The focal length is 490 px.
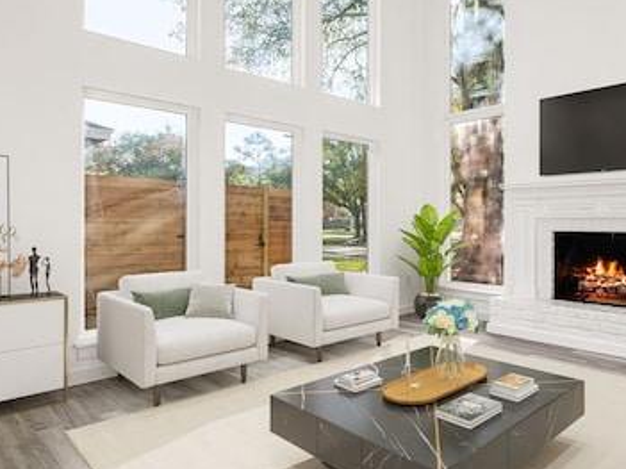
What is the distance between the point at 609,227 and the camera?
4.57 meters

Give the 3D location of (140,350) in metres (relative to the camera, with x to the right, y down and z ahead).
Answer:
(-1.05, 0.72, 3.19)

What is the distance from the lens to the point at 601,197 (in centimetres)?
455

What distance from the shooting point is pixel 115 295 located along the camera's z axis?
3736 mm

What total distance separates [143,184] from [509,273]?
3.85 metres

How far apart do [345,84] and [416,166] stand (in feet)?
4.72

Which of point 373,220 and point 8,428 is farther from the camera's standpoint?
point 373,220

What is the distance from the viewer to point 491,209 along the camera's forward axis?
18.9ft

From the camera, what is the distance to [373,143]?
598 cm

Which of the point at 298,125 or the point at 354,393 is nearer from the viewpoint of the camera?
the point at 354,393

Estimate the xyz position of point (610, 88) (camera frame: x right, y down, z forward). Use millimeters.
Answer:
(2942, -1440, 4575)

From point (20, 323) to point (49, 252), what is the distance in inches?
26.7

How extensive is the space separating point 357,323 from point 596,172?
283cm

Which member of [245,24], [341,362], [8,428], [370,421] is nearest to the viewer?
[370,421]

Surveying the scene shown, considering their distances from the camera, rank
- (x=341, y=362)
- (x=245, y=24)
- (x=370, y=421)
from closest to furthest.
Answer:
(x=370, y=421) < (x=341, y=362) < (x=245, y=24)

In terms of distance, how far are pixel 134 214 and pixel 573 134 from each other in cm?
427

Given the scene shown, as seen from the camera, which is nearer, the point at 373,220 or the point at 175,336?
the point at 175,336

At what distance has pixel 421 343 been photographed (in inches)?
182

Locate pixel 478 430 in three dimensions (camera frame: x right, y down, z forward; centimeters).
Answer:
(68, 80, 197)

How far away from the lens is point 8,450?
275 cm

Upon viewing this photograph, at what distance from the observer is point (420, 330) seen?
17.2 feet

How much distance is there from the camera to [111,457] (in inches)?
102

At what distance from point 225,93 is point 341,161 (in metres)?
1.64
